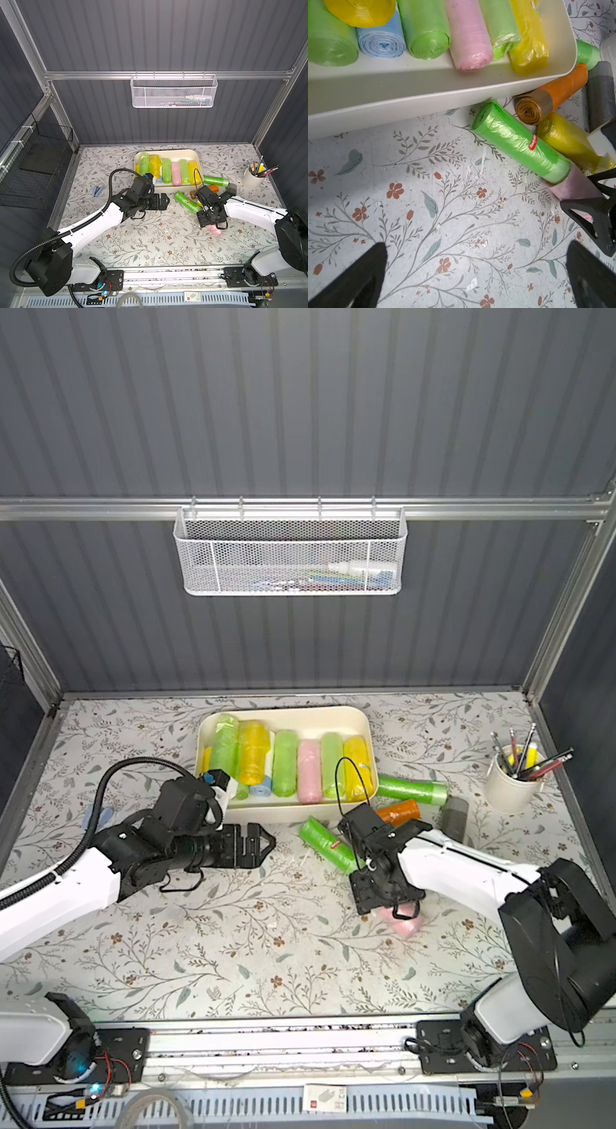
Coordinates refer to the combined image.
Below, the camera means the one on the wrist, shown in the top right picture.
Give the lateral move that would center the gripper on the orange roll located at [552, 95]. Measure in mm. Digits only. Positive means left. -111
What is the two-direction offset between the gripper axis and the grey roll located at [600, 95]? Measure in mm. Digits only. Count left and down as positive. (-236, -16)
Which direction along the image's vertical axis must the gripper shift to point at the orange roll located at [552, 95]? up
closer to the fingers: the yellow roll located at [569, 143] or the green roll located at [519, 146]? green roll
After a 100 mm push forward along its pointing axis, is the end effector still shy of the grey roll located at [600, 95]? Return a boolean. true
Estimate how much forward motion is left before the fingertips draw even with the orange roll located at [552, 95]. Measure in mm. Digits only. 201
